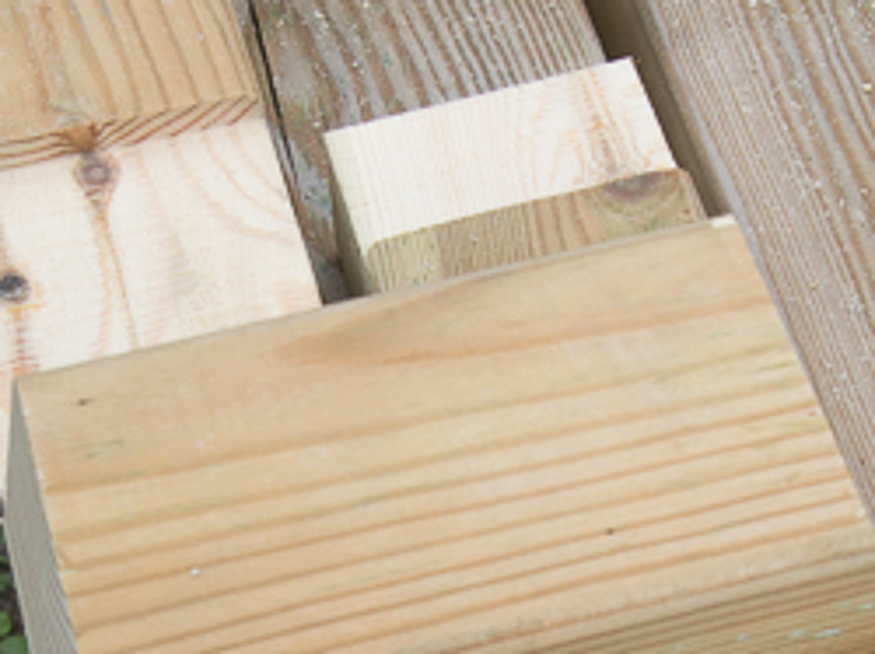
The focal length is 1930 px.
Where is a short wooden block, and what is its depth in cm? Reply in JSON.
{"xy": [428, 529], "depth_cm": 36.4}
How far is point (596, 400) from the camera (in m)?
0.373
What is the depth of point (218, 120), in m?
0.433
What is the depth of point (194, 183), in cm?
42.7
